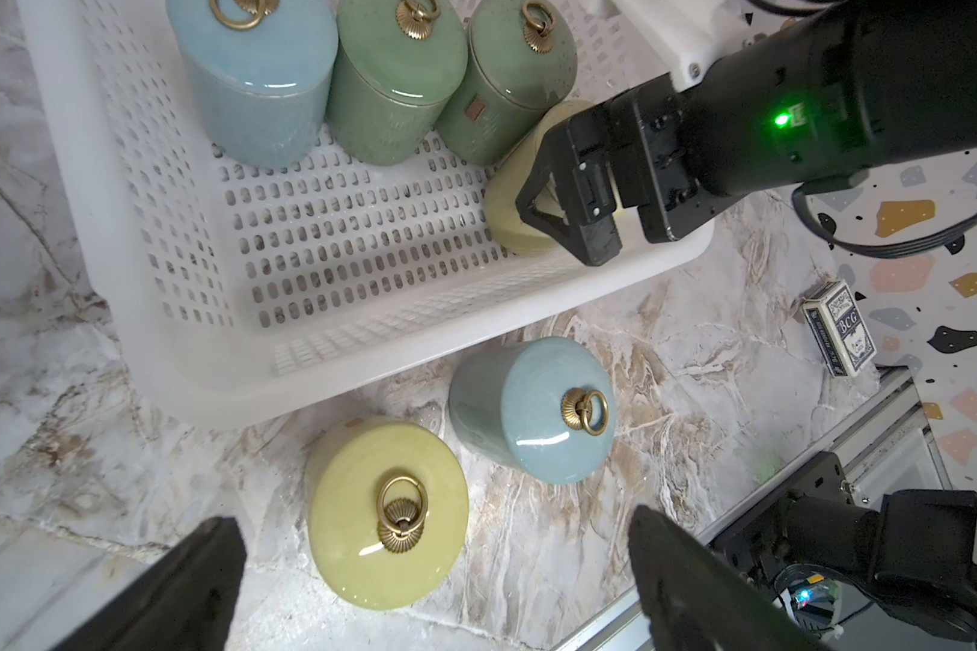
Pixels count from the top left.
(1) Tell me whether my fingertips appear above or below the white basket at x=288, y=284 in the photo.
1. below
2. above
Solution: 1.
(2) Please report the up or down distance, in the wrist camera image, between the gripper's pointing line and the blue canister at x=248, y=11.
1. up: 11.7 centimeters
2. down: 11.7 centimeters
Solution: 1.
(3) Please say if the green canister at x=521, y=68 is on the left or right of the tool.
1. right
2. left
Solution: 1.
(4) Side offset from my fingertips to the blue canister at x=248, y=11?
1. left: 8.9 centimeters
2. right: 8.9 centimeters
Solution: 1.
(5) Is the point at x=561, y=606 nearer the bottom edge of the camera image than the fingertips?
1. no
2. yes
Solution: 2.
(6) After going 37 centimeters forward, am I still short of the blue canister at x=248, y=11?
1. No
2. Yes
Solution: 1.
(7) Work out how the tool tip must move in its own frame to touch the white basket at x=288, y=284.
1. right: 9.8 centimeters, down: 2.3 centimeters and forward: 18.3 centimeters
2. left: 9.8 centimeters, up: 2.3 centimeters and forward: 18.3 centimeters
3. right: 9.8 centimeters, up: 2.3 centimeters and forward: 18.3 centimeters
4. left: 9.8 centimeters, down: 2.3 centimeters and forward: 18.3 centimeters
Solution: 4.
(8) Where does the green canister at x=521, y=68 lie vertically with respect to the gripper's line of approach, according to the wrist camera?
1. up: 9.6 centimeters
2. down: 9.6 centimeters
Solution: 1.
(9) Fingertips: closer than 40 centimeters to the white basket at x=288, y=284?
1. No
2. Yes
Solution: 2.
